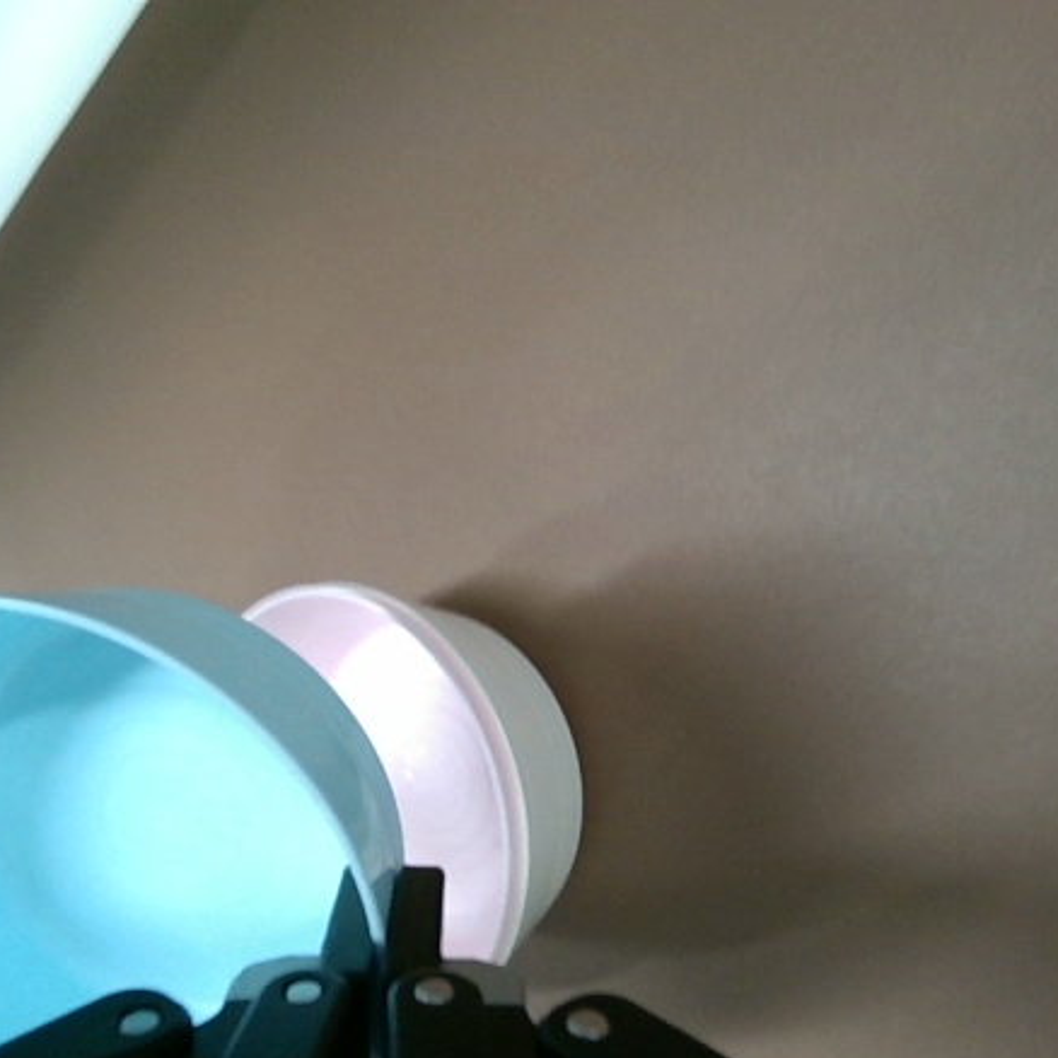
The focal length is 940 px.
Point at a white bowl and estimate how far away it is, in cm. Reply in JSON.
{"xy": [515, 783], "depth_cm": 21.3}
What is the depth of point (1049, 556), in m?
0.188
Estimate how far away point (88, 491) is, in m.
0.417
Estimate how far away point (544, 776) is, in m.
0.230
